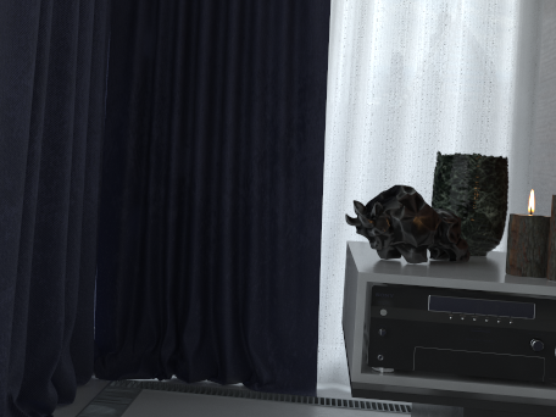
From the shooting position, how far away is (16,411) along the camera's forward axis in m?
2.52

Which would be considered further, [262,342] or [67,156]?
[262,342]

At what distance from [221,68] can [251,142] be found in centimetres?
26

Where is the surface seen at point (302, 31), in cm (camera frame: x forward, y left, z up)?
(327, -8, 54)

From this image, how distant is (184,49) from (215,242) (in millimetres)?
599

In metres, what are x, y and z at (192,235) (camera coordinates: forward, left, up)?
(3.24, 0.26, -0.08)

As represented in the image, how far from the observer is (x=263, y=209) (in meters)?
3.29

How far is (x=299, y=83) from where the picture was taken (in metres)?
3.28

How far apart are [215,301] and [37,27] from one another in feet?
4.14

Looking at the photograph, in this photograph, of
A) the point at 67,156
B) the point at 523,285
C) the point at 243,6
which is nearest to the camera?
the point at 523,285

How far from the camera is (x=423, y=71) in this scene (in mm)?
3350

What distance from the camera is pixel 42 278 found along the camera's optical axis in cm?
262

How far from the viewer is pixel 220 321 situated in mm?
3263

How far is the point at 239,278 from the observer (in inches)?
131

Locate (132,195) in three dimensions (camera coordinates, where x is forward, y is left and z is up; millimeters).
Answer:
(3289, 448, 39)

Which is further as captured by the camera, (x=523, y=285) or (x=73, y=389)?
(x=73, y=389)

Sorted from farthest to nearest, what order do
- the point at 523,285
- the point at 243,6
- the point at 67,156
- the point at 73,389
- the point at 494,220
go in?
1. the point at 243,6
2. the point at 73,389
3. the point at 67,156
4. the point at 494,220
5. the point at 523,285

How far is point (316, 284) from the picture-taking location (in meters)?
3.29

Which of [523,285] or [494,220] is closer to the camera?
[523,285]

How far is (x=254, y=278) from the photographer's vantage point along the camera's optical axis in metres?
3.27

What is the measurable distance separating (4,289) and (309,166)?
1244 mm

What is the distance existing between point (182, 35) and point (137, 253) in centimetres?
69

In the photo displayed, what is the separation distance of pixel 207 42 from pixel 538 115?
1.07m
